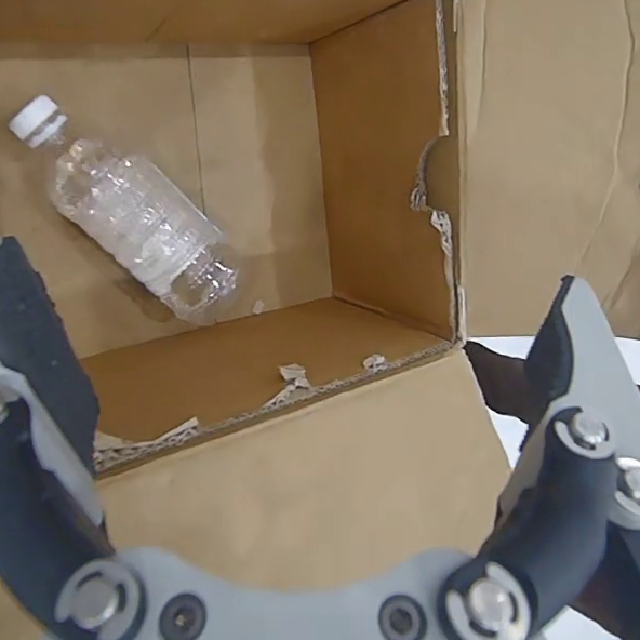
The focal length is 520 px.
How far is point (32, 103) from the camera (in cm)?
31.5
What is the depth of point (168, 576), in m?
0.06
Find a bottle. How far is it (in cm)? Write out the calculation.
Position in the image: (130, 223)
Endpoints: (18, 111), (232, 299)
Span in the image = sqrt((232 - 18)^2 + (299 - 111)^2) = 285 px
Real span ≈ 20.5 cm
Depth = focal length * real span / span in the image = 520 * 20.5 / 285 = 37.4 cm
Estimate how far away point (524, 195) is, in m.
0.33
